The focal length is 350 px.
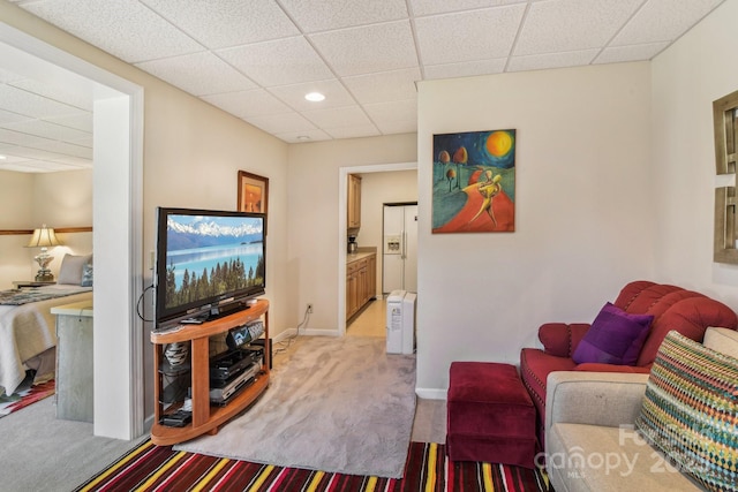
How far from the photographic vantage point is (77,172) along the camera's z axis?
5.61 m

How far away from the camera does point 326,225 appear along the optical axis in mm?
4402

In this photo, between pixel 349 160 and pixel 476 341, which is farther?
pixel 349 160

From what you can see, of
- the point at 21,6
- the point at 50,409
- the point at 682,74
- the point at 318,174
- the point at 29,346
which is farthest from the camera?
the point at 318,174

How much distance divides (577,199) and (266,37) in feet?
7.62

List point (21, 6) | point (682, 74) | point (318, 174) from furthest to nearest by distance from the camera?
point (318, 174) → point (682, 74) → point (21, 6)

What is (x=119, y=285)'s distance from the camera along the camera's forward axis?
2.24 metres

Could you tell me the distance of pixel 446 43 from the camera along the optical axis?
2.11 metres

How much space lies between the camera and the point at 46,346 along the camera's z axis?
3.28m

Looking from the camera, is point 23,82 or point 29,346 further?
point 29,346

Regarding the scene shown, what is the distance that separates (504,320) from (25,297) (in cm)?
461

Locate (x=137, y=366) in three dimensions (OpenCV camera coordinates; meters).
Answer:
(-1.51, 0.79, 2.29)

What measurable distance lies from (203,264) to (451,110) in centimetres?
215

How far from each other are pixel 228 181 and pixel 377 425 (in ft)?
8.13

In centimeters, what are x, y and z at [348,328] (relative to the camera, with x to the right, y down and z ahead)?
(-28, 113, 479)

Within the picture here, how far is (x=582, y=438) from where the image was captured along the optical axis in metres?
1.45

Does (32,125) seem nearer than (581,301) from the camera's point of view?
No

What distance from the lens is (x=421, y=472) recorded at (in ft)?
6.23

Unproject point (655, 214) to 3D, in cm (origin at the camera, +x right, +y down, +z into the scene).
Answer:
(197, -21, 241)

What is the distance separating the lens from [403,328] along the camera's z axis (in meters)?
3.82

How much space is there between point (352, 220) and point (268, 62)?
3.09 m

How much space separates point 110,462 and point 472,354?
244 cm

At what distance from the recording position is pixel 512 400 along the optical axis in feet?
6.38
